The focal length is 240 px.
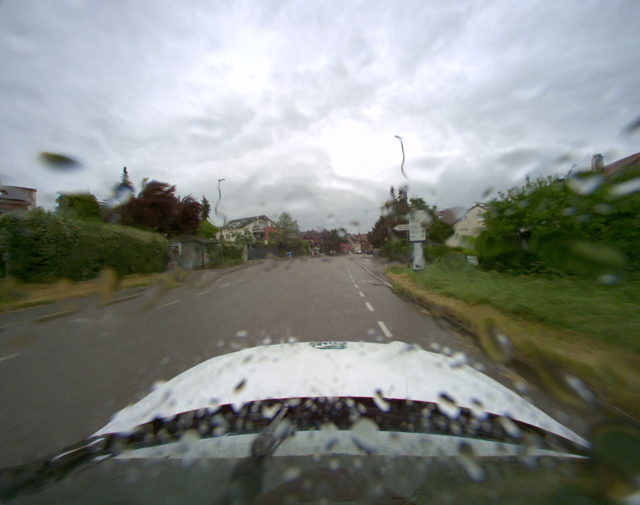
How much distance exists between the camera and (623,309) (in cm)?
330

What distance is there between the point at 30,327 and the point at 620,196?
1521 cm

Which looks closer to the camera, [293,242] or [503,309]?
[503,309]

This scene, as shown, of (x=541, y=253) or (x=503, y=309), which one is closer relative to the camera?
(x=503, y=309)

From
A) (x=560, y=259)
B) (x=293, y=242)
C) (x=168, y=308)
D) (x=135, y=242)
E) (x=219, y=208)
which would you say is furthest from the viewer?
(x=293, y=242)

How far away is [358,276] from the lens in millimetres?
14625

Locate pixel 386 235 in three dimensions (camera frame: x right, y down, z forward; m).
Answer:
(9.86, -2.38, 37.90)

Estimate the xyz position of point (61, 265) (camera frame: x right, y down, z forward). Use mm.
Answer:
(-11039, 607, 10033)

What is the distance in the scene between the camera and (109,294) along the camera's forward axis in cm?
860

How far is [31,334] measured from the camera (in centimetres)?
461

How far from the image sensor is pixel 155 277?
43.4 ft

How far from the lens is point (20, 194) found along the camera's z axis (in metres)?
32.8

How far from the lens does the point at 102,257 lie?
38.6 feet

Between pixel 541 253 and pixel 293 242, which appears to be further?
pixel 293 242

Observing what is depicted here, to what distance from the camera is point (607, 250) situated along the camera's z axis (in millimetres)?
6450

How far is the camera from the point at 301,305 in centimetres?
703

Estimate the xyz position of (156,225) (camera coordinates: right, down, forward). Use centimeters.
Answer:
(-1158, -177, 1654)

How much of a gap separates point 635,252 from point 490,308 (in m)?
4.28

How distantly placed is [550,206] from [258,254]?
32589 mm

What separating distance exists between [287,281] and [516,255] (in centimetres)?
1033

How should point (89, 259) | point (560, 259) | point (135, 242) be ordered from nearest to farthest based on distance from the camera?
1. point (560, 259)
2. point (89, 259)
3. point (135, 242)

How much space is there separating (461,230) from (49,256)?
2226 inches

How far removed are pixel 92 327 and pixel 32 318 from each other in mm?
1793
